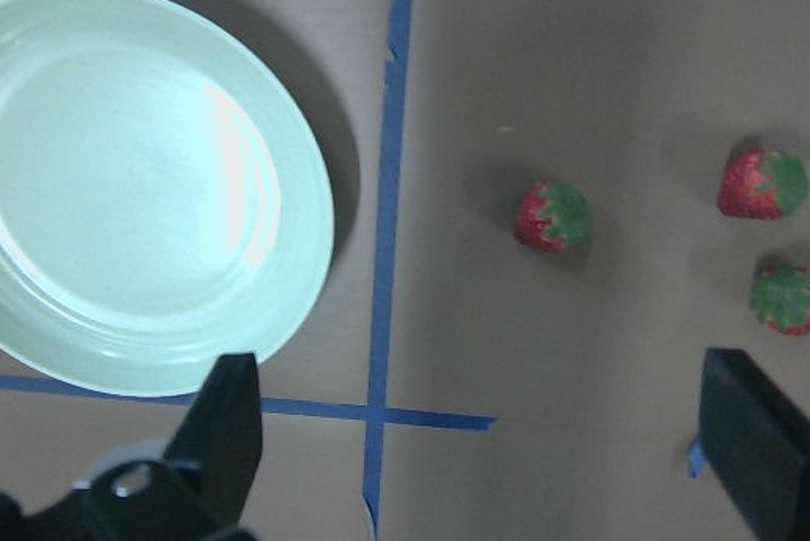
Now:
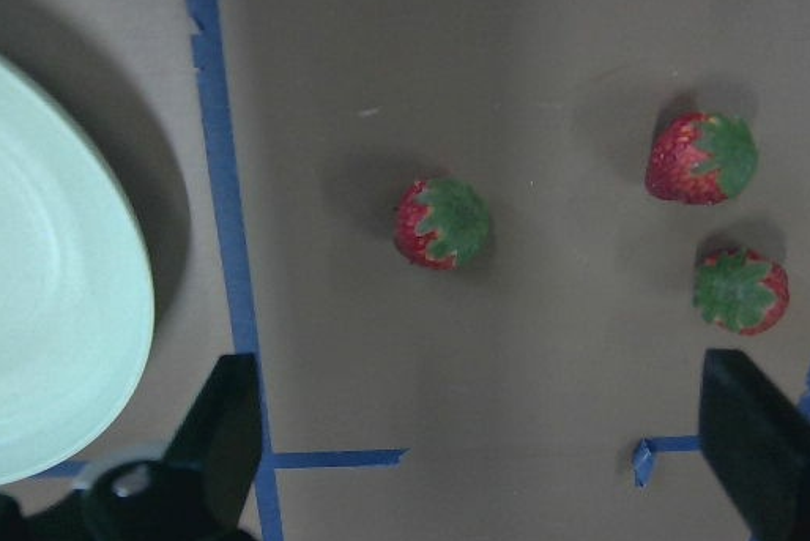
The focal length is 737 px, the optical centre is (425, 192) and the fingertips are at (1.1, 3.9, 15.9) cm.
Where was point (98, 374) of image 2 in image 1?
[270, 314]
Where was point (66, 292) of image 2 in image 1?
[257, 247]
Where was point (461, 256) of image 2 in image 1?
[569, 240]
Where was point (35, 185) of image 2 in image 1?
[254, 160]
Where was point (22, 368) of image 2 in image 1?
[208, 306]
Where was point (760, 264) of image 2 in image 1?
[807, 275]
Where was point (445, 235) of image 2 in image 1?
[558, 222]
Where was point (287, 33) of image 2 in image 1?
[456, 65]
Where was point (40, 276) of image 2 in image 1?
[239, 232]
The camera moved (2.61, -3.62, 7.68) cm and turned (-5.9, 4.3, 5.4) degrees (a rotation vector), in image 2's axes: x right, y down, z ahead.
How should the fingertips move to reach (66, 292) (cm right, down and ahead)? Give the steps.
Match in image 1: (257, 247)
Lens distortion: small
Without the rotation = (257, 247) rotated by (5.9, -4.3, -5.4) degrees = (201, 190)
Parallax in x = 201 − 66 = 135 px
Pixels from centre = 201 − 425 = -224 px
Depth = (focal length × move right − pixels from centre × move ahead) ÷ parallax = (737 × 2.61 − (-224) × 7.68) ÷ 135 = (1923.57 − (-1720.32)) ÷ 135 = 3643.89 ÷ 135 = 27.0 cm
Right of the camera = (x − centre x) × depth ÷ focal length = (66 − 425) × 27.0 ÷ 737 = -13.2 cm
Down from the camera = (y − centre y) × depth ÷ focal length = (292 − 192) × 27.0 ÷ 737 = 3.7 cm
From the fingertips = (right, down, depth) − fingertips = (-13.2, 3.7, 27.0) − (1.1, 3.9, 15.9) = (-14.3, -0.2, 11.1) cm
Between the fingers? no
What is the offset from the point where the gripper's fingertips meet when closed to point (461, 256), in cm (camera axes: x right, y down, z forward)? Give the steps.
Match in image 1: (569, 240)
Lens distortion: small
Without the rotation = (569, 240) rotated by (5.9, -4.3, -5.4) degrees = (513, 153)
Parallax in y = 153 − 256 = -103 px
Pixels from centre = 153 − 192 = -39 px
Depth = (focal length × move down − pixels from centre × move ahead) ÷ parallax = (737 × (-3.62) − (-39) × 7.68) ÷ (-103) = (-2667.94 − (-299.52)) ÷ (-103) = -2368.42 ÷ (-103) = 23.0 cm
Right of the camera = (x − centre x) × depth ÷ focal length = (461 − 425) × 23.0 ÷ 737 = 1.1 cm
Down from the camera = (y − centre y) × depth ÷ focal length = (256 − 192) × 23.0 ÷ 737 = 2.0 cm
From the fingertips = (right, down, depth) − fingertips = (1.1, 2.0, 23.0) − (1.1, 3.9, 15.9) = (0.0, -1.9, 7.1) cm
Between the fingers? no
